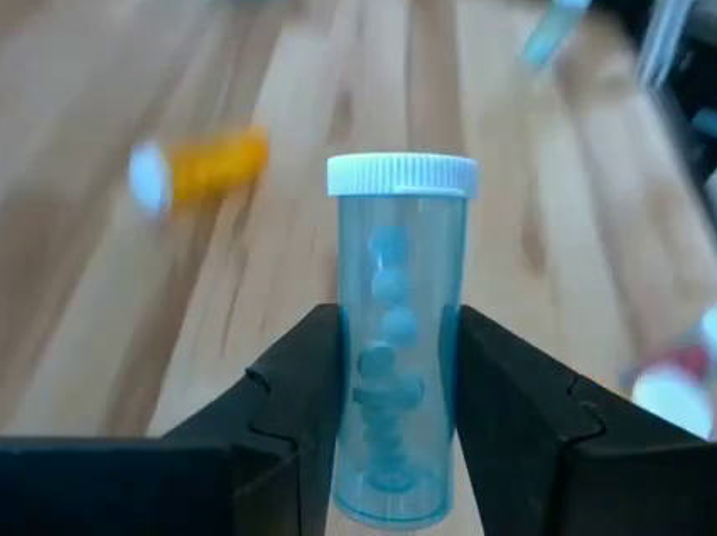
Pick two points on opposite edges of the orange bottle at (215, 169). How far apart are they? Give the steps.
Actual span ≈ 6.6 cm
Opposite edges: (129, 181), (266, 163)
Span in pixels = √((266 − 129)² + (181 − 163)²) = 138 px
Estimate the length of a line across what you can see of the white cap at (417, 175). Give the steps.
Actual span ≈ 2.5 cm
Opposite edges: (327, 174), (476, 176)
Span in pixels = √((476 − 327)² + (176 − 174)²) = 149 px
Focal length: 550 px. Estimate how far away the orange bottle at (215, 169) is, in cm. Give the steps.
Depth = focal length × actual span / span in pixels = 550 × 6.6 / 138 = 26.3 cm
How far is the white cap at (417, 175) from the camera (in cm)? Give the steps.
Depth = focal length × actual span / span in pixels = 550 × 2.5 / 149 = 9.2 cm
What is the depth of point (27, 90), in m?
0.273
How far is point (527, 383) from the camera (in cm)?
7.3
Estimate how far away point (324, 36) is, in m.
0.384
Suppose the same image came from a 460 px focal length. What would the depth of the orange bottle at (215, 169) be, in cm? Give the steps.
Depth = focal length × actual span / span in pixels = 460 × 6.6 / 138 = 22.0 cm
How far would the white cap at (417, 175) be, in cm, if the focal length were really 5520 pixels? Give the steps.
Depth = focal length × actual span / span in pixels = 5520 × 2.5 / 149 = 92.6 cm
